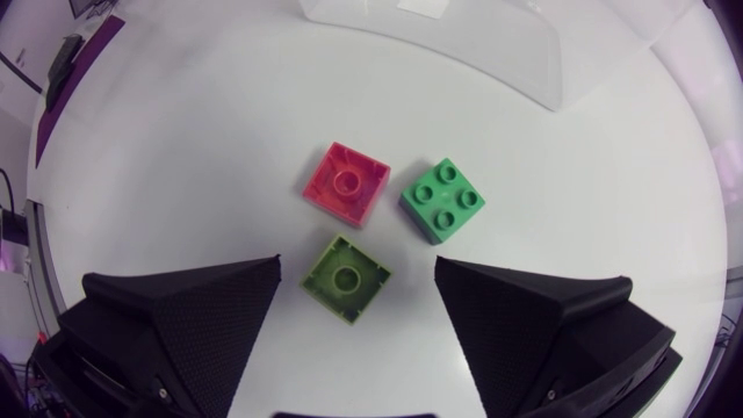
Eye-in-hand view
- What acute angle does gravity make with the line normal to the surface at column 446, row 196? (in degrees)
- 2 deg
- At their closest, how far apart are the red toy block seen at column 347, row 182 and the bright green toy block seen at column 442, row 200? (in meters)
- 0.010m
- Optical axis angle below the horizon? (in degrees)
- 78 deg
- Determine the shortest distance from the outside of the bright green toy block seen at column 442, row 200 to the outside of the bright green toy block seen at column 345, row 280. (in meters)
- 0.024m
